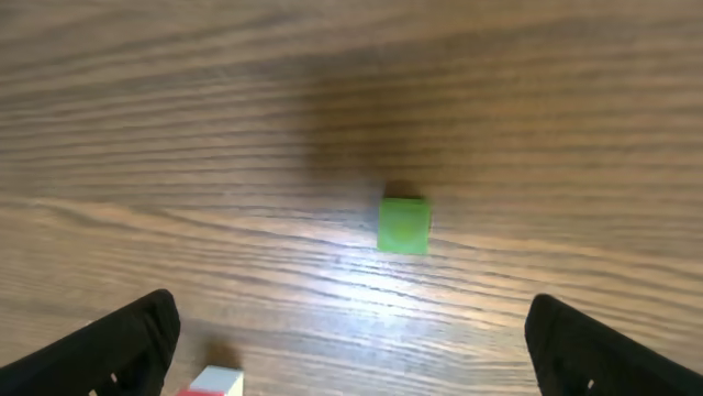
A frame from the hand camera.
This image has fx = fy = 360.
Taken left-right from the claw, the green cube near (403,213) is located 2 centimeters right.
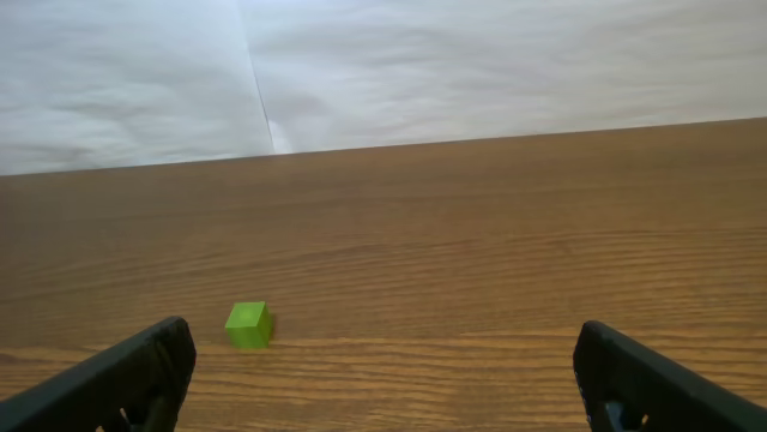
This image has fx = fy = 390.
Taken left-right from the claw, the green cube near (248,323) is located 12 centimeters left.
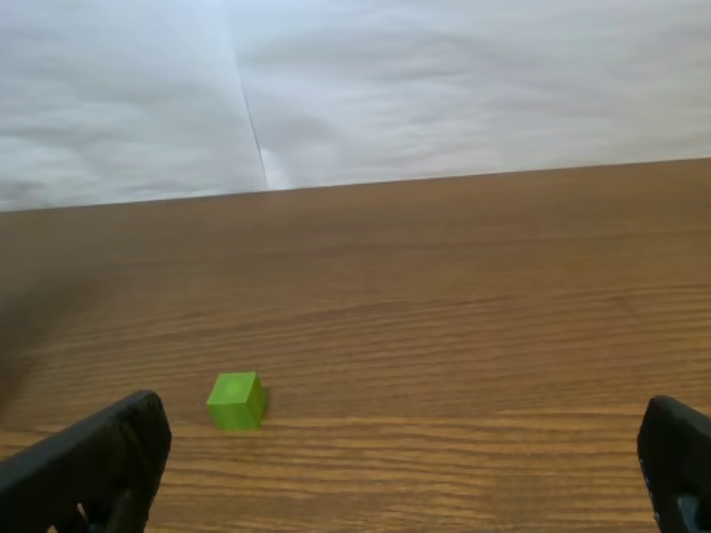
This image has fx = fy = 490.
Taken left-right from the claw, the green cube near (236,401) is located 11 centimeters left.
